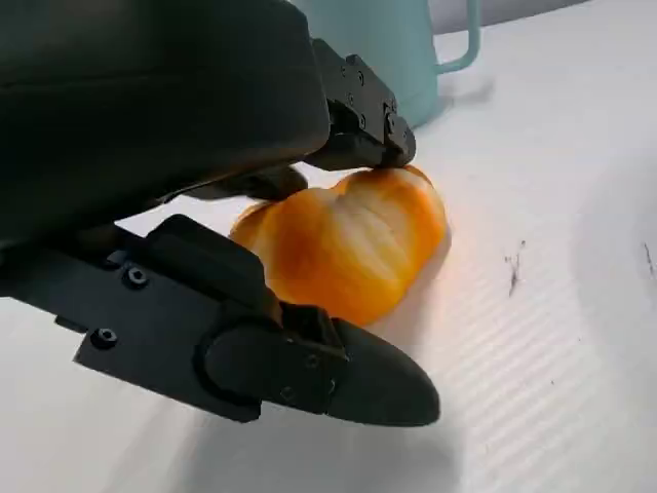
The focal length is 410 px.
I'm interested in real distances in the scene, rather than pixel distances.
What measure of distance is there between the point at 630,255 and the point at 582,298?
0.031 metres

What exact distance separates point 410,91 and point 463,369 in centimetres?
21.2

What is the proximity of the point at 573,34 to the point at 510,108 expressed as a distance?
5.12 inches

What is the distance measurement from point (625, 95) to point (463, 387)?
0.227 metres

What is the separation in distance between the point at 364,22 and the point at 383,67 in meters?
0.031

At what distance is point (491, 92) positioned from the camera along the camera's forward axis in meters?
0.314

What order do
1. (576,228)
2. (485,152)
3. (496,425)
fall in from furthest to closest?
(485,152), (576,228), (496,425)

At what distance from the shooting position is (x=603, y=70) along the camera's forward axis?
0.928 ft

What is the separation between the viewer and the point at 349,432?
0.497 feet

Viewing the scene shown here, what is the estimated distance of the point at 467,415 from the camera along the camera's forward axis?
0.466 feet

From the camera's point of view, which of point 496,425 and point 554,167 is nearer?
point 496,425

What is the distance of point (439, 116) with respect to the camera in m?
0.313

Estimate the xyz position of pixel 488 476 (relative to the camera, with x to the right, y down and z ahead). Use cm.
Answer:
(4.8, 7.2, 12.6)

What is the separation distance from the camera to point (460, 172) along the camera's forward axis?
0.251 metres

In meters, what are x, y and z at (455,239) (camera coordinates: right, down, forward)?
(0.062, -0.004, 0.208)

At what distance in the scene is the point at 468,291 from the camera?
182 mm

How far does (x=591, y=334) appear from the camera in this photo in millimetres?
149

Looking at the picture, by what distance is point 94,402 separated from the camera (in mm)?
210

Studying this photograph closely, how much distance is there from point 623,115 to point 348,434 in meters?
0.240

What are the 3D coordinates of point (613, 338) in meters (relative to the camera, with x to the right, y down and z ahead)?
(0.101, 0.033, 0.145)

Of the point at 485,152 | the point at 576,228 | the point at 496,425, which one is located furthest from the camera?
the point at 485,152

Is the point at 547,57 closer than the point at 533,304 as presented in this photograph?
No
